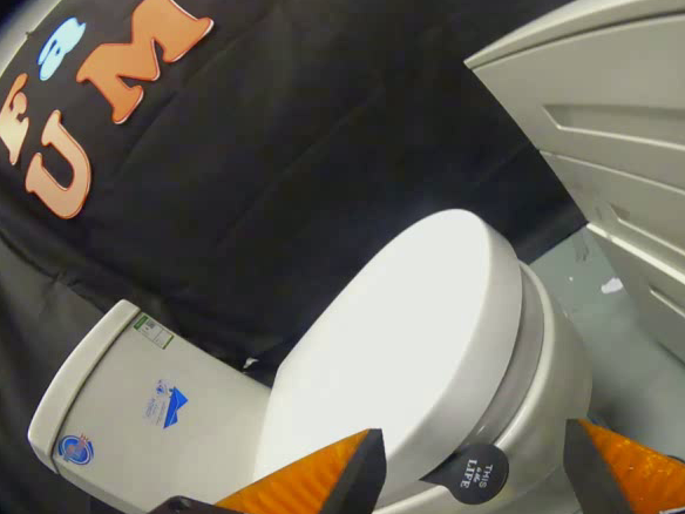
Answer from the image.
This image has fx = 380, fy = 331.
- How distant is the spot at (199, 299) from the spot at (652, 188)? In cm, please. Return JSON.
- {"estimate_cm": 152.6}
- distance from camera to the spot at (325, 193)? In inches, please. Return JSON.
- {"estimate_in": 47.4}
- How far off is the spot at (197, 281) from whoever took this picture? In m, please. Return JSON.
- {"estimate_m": 1.411}
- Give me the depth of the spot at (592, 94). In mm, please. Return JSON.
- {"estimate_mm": 191}
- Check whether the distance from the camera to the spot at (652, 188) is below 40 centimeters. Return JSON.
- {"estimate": true}
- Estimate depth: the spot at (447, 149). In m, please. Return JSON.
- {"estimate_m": 1.108}
